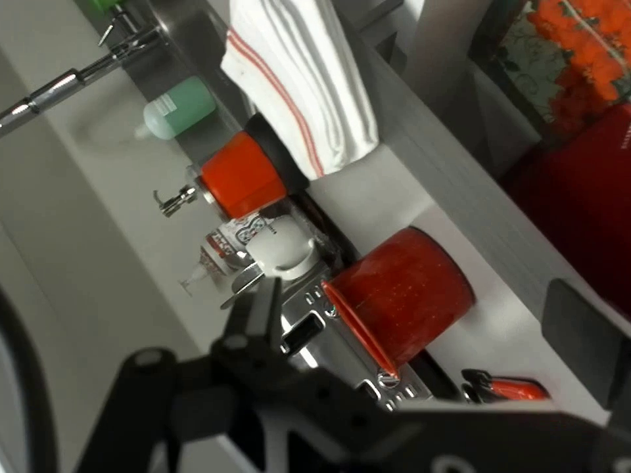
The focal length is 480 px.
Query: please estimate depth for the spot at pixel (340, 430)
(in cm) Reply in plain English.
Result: As far as I can tell, the spot at pixel (340, 430) is 8.2 cm from the camera.
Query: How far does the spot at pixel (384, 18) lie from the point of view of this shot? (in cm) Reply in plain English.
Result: The image puts the spot at pixel (384, 18) at a depth of 36.9 cm.
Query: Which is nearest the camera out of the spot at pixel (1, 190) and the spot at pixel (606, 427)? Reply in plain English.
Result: Between the spot at pixel (1, 190) and the spot at pixel (606, 427), the one closer to the camera is the spot at pixel (606, 427).
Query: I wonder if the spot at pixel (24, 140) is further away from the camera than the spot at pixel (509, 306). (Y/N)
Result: Y
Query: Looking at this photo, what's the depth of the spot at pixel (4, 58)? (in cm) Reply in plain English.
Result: The camera sees the spot at pixel (4, 58) at a depth of 111.6 cm.
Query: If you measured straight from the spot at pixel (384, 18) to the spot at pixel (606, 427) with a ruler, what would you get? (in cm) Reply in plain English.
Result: Measured point to point, the spot at pixel (384, 18) and the spot at pixel (606, 427) are 34.9 cm apart.
